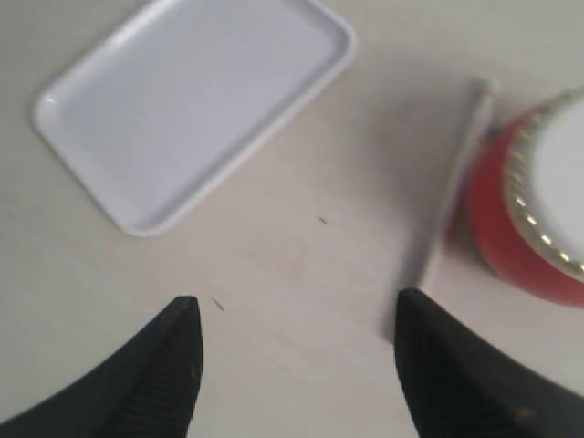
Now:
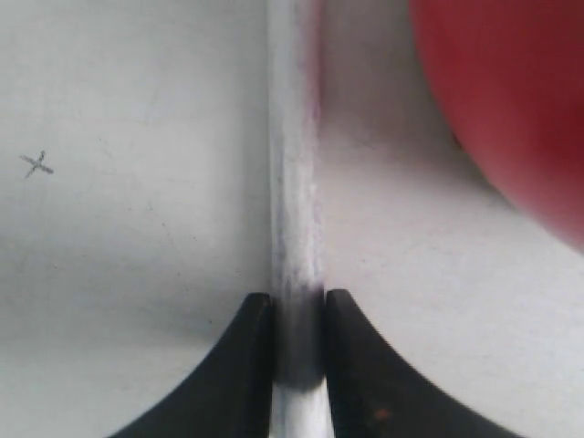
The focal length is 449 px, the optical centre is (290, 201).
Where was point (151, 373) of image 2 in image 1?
[347, 306]
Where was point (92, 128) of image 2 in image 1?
[349, 212]
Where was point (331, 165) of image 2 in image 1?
[433, 246]
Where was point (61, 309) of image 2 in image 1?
[319, 273]
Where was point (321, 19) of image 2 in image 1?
[439, 196]
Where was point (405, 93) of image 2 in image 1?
[465, 227]
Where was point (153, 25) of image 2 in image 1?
[380, 184]
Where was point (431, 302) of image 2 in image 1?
[462, 306]
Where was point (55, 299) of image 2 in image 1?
[318, 269]
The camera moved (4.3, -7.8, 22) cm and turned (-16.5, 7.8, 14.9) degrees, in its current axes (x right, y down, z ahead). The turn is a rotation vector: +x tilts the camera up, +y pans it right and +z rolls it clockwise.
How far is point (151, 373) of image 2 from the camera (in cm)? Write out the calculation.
In image 1: (347, 306)
Lens distortion: small
Corrected for the turn = (347, 306) rotated by (16.5, -7.8, -14.9) degrees = (293, 166)
Parallax in y = 166 - 373 = -207 px
Pixels from centre = 166 - 201 = -35 px
Depth = (focal length * move down - pixels from centre * move ahead) / parallax = (449 * (-7.8) - (-35) * 22) / (-207) = (-3502.2 - (-770)) / (-207) = -2732.2 / (-207) = 13.2 cm
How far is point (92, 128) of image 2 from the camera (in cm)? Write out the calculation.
In image 1: (349, 212)
Lens distortion: small
Corrected for the turn = (349, 212) rotated by (16.5, -7.8, -14.9) degrees = (273, 73)
Parallax in x = 273 - 92 = 181 px
Pixels from centre = 273 - 290 = -17 px
Depth = (focal length * move right - pixels from centre * move ahead) / parallax = (449 * 4.3 - (-17) * 22) / 181 = (1930.7 - (-374)) / 181 = 2304.7 / 181 = 12.7 cm
